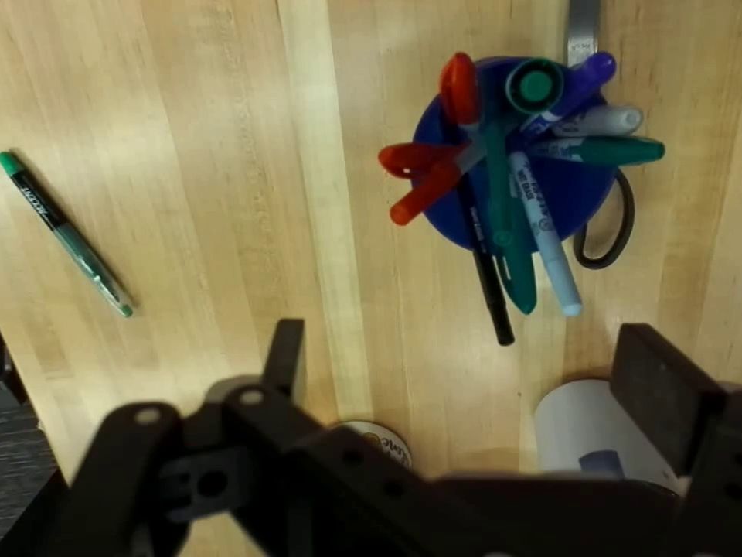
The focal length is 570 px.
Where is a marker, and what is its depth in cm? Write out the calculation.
Position in the image: (91, 265)
Edges: (2, 151), (130, 315)
Size in pixels = √((130 − 2)² + (315 − 151)²) = 208 px
Actual size ≈ 13.1 cm
Distance from the camera = focal length × actual size / size in pixels = 570 × 13.1 / 208 = 35.9 cm
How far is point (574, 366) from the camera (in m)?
0.375
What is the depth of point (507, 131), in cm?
24.0
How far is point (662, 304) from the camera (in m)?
0.346
